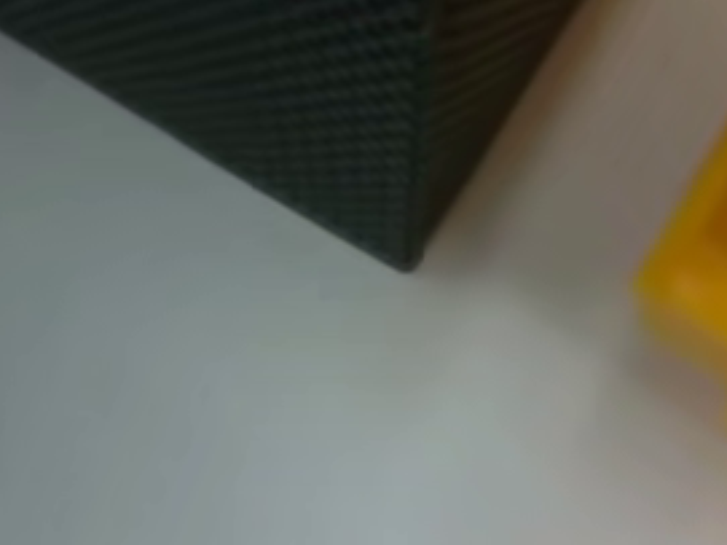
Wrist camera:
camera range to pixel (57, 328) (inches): 8.5
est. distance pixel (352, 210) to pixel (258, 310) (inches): 0.9
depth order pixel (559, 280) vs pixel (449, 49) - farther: pixel (559, 280)
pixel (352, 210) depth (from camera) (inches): 8.0
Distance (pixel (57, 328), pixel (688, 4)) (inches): 3.8
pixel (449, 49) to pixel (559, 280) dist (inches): 2.8
